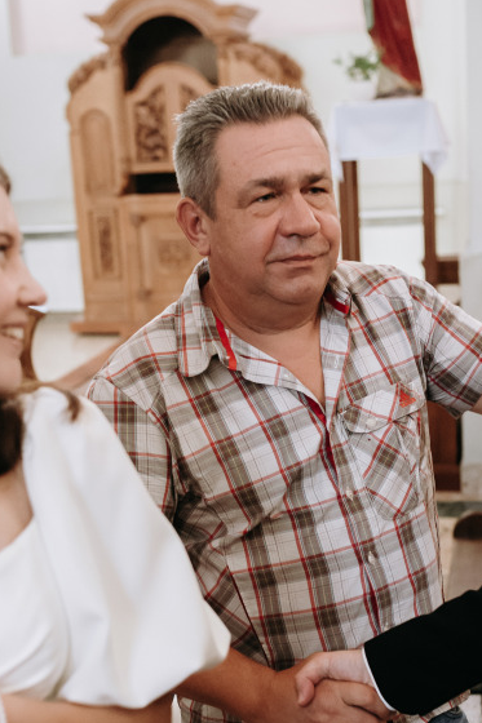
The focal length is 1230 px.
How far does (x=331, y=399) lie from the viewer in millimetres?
2115

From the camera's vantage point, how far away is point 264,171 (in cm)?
220

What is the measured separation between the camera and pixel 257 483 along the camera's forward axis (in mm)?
2049

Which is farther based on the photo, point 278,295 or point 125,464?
point 278,295

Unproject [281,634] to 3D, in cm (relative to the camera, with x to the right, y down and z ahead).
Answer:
(7, 46, 206)

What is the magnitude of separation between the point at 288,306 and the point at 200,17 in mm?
8735

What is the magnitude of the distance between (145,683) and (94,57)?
1000 centimetres

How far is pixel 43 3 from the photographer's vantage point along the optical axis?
1225cm

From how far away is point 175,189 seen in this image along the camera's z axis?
11.0 meters

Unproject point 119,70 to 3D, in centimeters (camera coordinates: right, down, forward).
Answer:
(-104, -247, 1073)

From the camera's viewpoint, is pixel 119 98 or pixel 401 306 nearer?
pixel 401 306

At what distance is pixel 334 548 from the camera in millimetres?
2065

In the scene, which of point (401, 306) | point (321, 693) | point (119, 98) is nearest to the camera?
point (321, 693)

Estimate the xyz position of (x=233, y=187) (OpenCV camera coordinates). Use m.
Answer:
(-0.01, -0.31, 2.20)

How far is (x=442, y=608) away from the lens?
201cm

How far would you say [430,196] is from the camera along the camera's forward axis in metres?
6.90

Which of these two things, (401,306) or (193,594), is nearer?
(193,594)

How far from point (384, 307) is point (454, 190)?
8.58 metres

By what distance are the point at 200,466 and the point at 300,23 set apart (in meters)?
9.98

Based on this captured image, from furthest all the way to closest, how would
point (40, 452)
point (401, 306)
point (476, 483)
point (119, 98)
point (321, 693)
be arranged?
1. point (119, 98)
2. point (476, 483)
3. point (401, 306)
4. point (321, 693)
5. point (40, 452)

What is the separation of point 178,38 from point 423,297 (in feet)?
30.6

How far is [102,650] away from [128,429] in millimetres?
702

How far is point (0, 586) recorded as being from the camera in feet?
4.38
